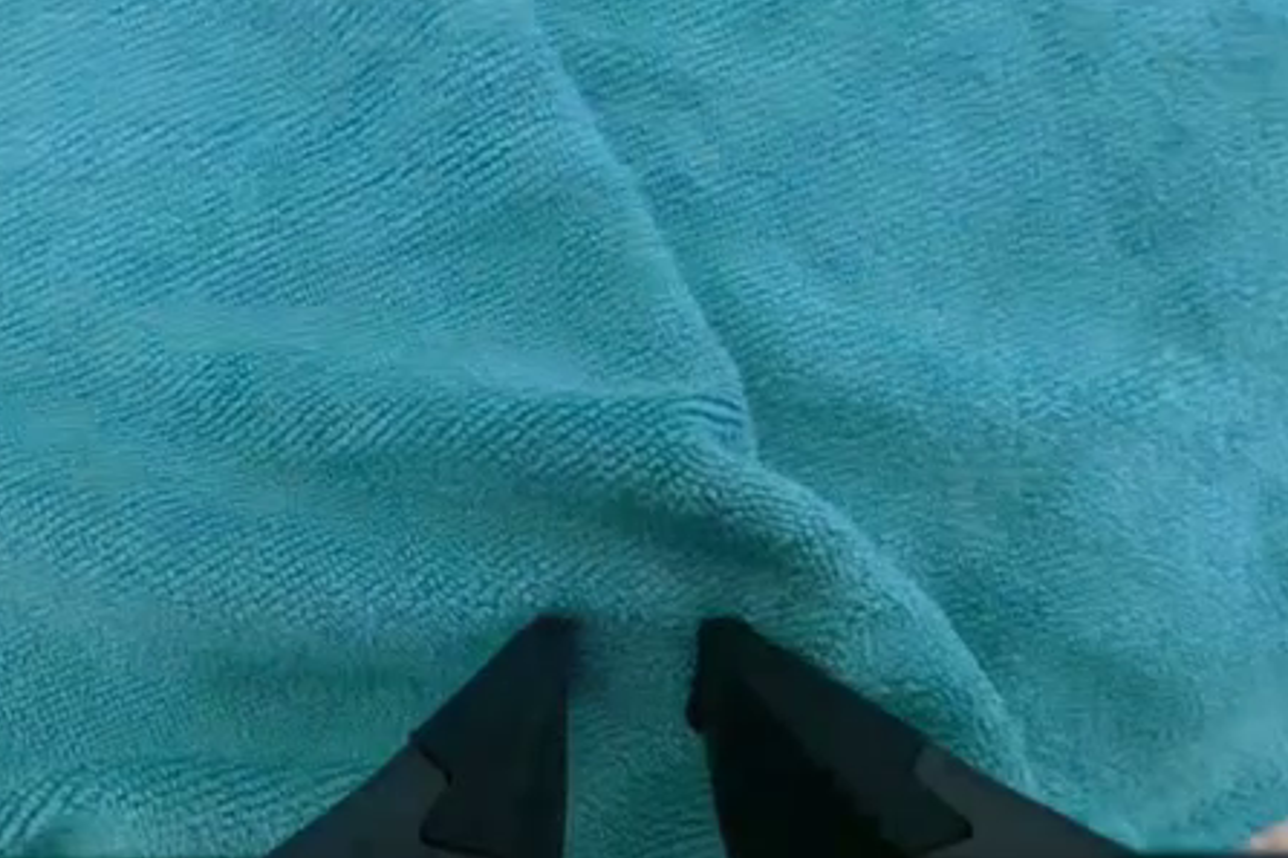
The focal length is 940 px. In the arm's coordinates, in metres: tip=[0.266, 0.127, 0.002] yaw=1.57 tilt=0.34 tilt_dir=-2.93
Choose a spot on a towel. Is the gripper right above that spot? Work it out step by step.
Towel: pixel (619, 596)
Spot straight below the gripper: (640, 659)
Gap right in the picture ≈ -0.003 m
Gap up in the picture ≈ 0.008 m
Picture right, in the arm's axes = (cos(yaw), sin(yaw)) = (cos(1.57), sin(1.57)) = (0.001, 1.000)
Picture up, in the arm's axes = (-sin(yaw), cos(yaw)) = (-1.000, 0.001)
Move = gap right × picture right + gap up × picture up = -0.003 × (0.001, 1.000) + 0.008 × (-1.000, 0.001) = (-0.008, -0.003) m
Goal = tip + move = (0.266, 0.127) + (-0.008, -0.003) = (0.258, 0.124) m
Length of the move = √((-0.008)² + (-0.003)²) = 0.009 m
Lined up (within 0.02 m)? 0.009 < 0.02, so yes
